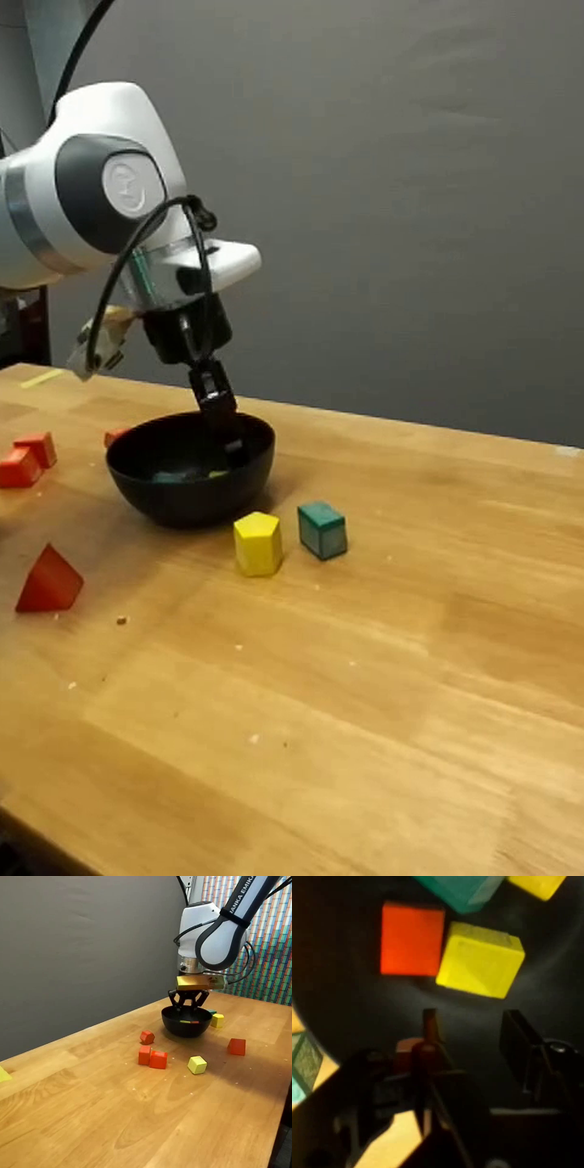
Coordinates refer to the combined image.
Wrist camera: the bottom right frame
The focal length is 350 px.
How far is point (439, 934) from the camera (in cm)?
15.6
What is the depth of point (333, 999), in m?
0.152
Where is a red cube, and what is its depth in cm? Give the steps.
Location: (412, 939)
Edge pixels: (410, 976), (413, 907)
Apparent size = √((413 - 410)² + (976 - 907)²) = 69 px
Physical size ≈ 3.1 cm
Depth = focal length · physical size / apparent size = 350 · 3.1 / 69 = 15.7 cm
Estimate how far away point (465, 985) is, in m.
0.165
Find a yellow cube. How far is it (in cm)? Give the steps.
Location: (480, 958)
Edge pixels: (444, 952), (518, 970)
Apparent size = √((518 - 444)² + (970 - 952)²) = 76 px
Physical size ≈ 3.5 cm
Depth = focal length · physical size / apparent size = 350 · 3.5 / 76 = 16.1 cm
